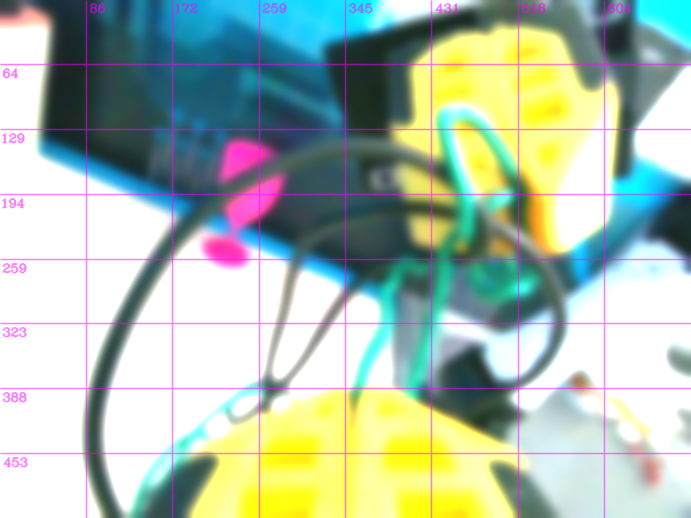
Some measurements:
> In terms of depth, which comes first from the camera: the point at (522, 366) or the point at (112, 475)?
The point at (112, 475) is nearer the lens.
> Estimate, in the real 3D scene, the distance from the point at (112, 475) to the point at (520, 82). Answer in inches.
Straight line: 16.0 inches.
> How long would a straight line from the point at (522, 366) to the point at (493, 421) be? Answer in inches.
About 2.4 inches.
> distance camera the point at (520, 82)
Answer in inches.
The depth is 4.0 inches.
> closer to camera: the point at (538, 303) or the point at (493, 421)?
It's the point at (493, 421).
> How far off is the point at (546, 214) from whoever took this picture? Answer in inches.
3.2 inches or so.
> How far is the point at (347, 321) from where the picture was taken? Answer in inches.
I'd estimate 25.1 inches.
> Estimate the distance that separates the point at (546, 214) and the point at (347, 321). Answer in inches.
I get 22.3 inches.
